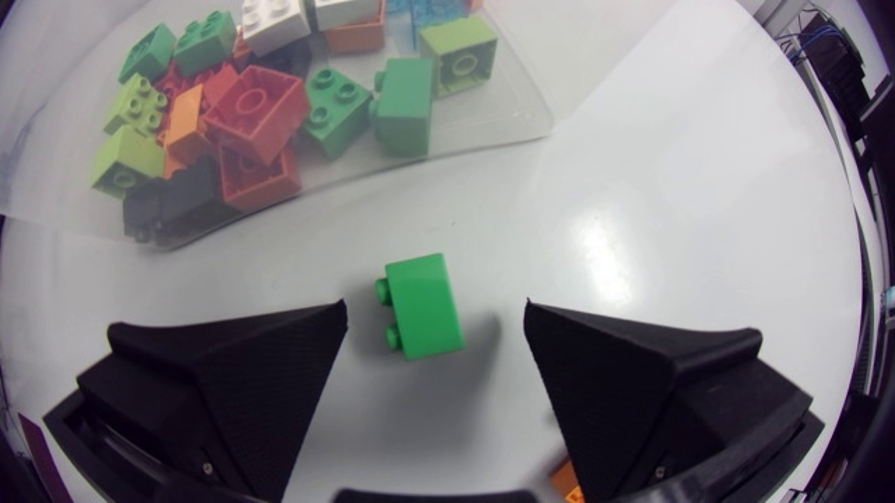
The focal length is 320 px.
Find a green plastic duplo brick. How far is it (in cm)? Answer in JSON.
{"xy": [423, 308], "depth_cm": 9.5}
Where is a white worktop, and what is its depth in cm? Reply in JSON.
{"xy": [671, 183], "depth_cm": 14.3}
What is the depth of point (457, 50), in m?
0.071
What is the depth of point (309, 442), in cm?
10.8
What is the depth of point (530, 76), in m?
0.090
